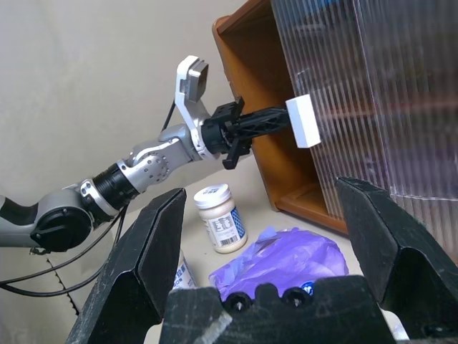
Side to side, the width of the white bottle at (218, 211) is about 5.2 centimetres.
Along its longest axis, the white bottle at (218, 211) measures 10.4 centimetres.
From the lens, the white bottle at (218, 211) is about 40.6 centimetres away.
